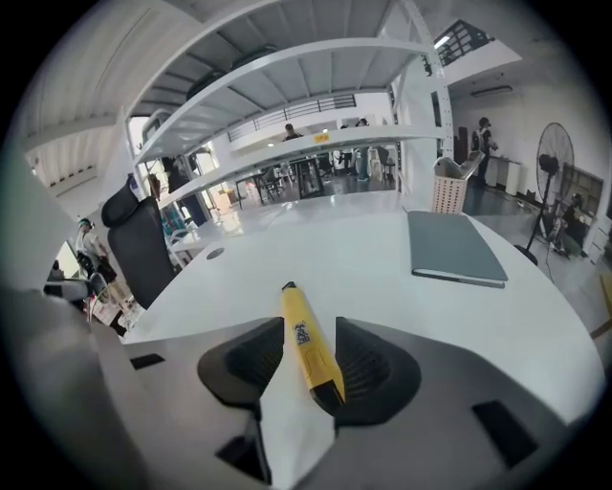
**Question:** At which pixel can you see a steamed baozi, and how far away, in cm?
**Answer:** no steamed baozi in this image

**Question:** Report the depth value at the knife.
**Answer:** 14.2 centimetres

